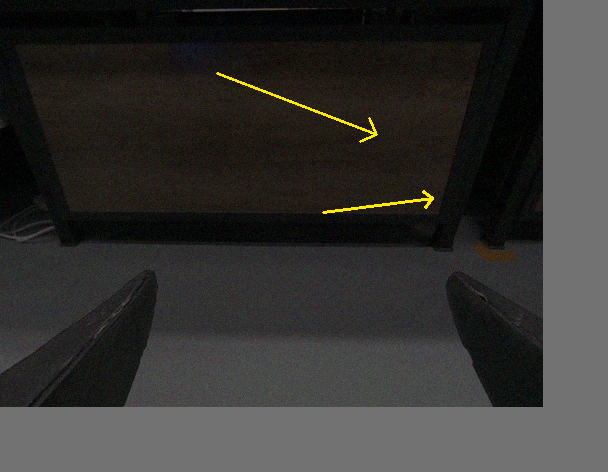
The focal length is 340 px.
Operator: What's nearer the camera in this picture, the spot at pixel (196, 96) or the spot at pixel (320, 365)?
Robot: spot at pixel (320, 365)
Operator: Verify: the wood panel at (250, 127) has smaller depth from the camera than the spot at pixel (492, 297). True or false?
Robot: False
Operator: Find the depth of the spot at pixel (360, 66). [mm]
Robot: 706
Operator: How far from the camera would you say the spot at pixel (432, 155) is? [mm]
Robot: 808
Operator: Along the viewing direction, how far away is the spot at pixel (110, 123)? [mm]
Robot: 786
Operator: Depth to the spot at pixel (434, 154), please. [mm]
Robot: 806
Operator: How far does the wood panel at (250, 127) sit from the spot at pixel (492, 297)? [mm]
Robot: 735
